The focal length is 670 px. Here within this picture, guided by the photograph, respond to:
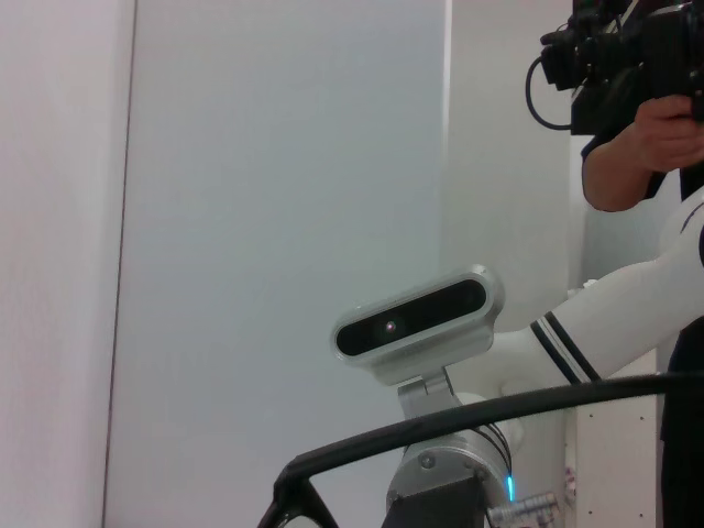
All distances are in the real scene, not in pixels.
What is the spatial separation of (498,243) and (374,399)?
912 millimetres

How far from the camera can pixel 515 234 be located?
1.596 meters

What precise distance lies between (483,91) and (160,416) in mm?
1137

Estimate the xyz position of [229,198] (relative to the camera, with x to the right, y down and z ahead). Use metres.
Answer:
(-0.135, -0.080, 0.786)

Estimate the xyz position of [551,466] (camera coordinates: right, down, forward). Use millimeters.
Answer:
(529, 512, 1728)

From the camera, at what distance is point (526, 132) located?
159.8cm

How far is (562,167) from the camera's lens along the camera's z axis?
5.266 ft

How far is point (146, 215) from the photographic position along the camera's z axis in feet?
2.613

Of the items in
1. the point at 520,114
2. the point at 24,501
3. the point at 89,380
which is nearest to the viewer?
the point at 24,501

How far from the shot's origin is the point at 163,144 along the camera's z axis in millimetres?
795

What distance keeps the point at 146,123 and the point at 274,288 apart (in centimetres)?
24.8

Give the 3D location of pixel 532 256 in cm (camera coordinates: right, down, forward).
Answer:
(44.9, -2.4, 160.4)

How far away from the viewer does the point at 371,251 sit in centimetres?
76.8

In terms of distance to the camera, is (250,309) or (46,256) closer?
(46,256)

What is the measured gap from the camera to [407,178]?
0.766 metres

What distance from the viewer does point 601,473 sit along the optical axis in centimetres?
175.4

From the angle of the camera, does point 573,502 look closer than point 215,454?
No

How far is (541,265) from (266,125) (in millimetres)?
1011

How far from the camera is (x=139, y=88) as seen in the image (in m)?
0.797

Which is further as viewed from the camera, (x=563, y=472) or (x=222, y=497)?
(x=563, y=472)

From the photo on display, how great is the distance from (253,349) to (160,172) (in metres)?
0.237

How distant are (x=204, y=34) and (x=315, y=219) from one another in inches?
10.02

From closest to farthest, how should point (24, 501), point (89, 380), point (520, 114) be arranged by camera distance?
point (24, 501), point (89, 380), point (520, 114)
